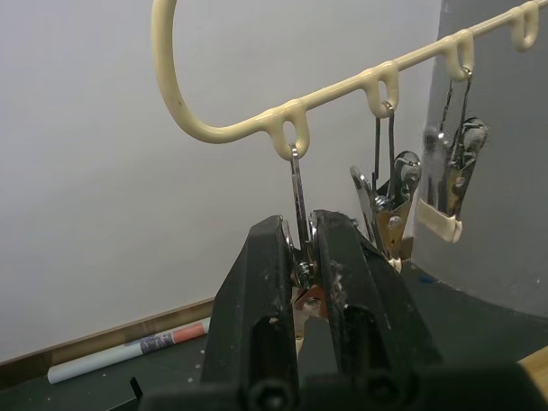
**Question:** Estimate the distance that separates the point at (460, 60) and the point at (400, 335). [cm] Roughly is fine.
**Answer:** 15 centimetres

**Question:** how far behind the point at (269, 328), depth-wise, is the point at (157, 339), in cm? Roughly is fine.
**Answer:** 85 centimetres

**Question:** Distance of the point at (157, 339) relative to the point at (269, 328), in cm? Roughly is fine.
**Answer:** 96 centimetres

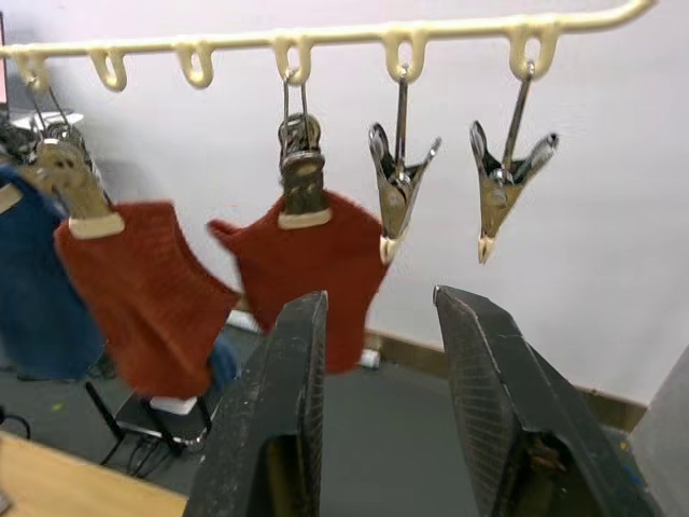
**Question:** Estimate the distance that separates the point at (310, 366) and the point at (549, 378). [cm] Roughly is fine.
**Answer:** 4 centimetres

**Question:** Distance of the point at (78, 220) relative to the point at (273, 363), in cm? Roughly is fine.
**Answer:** 22 centimetres

